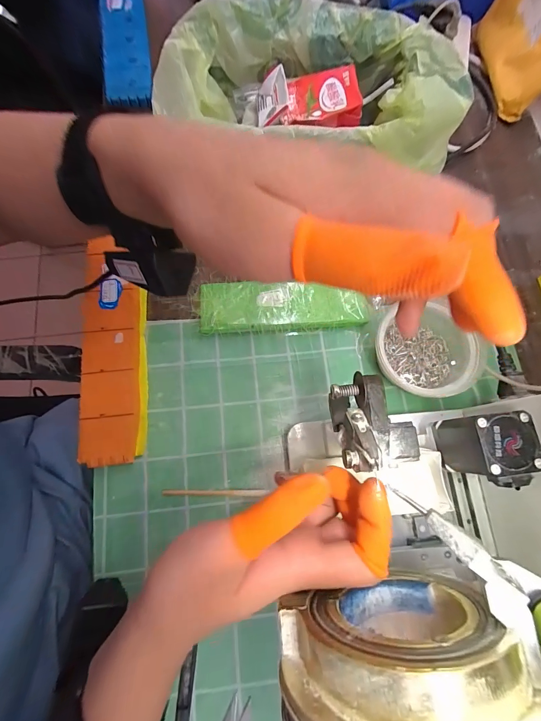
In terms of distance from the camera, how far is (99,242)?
0.33 metres

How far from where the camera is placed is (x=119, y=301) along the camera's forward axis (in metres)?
0.33

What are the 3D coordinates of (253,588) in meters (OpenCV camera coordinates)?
(-0.008, 0.115, 0.160)

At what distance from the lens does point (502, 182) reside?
16.51 inches

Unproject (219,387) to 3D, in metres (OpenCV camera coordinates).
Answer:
(-0.053, 0.029, 0.332)

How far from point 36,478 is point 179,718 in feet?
0.87

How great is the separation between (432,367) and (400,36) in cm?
32.2

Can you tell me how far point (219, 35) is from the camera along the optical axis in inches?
12.61

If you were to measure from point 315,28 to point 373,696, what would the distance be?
19.22 inches

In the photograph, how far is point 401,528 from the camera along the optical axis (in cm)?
28.6

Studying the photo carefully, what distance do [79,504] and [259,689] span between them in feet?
0.83

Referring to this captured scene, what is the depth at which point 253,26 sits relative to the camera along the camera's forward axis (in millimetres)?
312

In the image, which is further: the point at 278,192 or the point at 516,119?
the point at 516,119

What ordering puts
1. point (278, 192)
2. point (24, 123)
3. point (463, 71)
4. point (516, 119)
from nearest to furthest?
point (278, 192), point (24, 123), point (463, 71), point (516, 119)

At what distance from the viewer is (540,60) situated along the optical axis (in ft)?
1.24

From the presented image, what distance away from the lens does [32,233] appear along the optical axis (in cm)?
25.6

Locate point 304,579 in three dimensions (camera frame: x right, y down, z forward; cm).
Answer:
(1.8, 11.6, 16.7)

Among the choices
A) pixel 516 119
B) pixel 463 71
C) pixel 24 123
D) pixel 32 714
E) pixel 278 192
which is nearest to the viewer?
pixel 278 192

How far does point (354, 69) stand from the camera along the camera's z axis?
31.9 cm

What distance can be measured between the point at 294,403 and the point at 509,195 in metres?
0.40

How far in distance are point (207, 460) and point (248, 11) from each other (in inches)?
17.16

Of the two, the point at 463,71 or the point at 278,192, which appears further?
the point at 463,71

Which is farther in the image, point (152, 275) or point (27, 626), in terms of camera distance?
point (27, 626)
